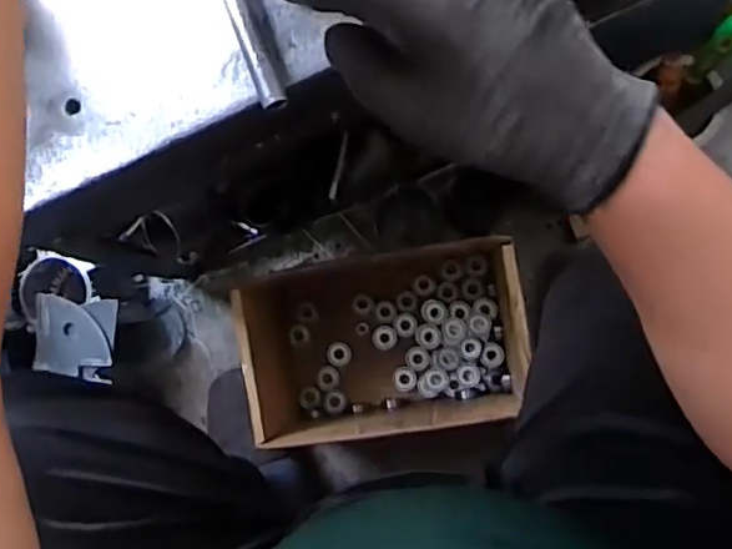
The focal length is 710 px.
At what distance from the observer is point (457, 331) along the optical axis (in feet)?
3.032

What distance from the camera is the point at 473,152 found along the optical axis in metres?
0.313

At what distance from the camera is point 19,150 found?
0.319m

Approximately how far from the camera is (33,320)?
884 millimetres

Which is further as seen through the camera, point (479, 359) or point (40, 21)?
point (479, 359)

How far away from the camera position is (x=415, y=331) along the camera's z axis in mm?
937

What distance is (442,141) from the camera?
1.040 ft

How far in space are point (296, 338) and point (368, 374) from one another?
4.21 inches

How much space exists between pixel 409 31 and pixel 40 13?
15.95 inches

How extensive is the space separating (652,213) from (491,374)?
1.873 ft

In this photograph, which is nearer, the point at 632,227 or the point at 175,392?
the point at 632,227

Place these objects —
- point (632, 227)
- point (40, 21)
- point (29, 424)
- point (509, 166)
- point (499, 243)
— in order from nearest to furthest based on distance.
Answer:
point (509, 166)
point (632, 227)
point (29, 424)
point (40, 21)
point (499, 243)

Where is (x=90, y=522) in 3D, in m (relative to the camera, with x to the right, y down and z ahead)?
(-0.200, 0.180, 0.514)

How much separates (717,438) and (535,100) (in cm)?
22.6

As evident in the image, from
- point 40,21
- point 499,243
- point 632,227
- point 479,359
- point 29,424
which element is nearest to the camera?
point 632,227

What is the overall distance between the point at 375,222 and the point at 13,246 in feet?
2.084

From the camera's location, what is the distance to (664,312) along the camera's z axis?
380 millimetres

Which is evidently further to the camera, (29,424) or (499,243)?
(499,243)

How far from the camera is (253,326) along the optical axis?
0.798 m

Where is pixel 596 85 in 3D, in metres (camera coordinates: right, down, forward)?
(0.100, -0.082, 0.310)

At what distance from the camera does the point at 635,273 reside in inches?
14.89

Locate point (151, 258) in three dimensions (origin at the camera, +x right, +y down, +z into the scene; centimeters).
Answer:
(-28.7, -2.1, 95.1)

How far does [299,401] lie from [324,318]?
0.370ft
